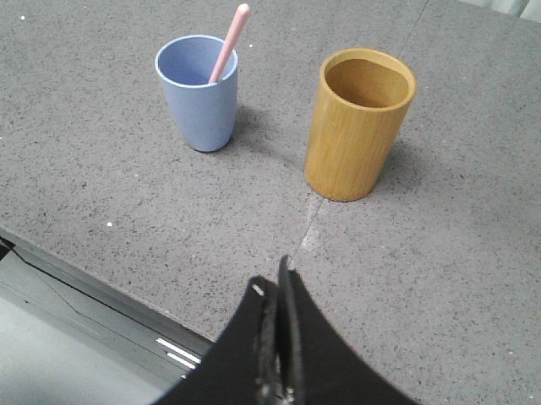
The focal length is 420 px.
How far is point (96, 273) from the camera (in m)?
0.381
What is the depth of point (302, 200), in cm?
43.6
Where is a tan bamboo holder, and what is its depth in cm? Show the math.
Location: (367, 88)
Opposite edges: (319, 193), (380, 51)
Span in the image = sqrt((380 - 319)^2 + (193 - 51)^2) = 155 px
Real span: about 14.7 cm
Distance = focal length * real span / span in the image = 420 * 14.7 / 155 = 39.8 cm
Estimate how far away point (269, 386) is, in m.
0.072
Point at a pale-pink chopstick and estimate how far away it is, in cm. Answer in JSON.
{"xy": [239, 14], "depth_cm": 28.5}
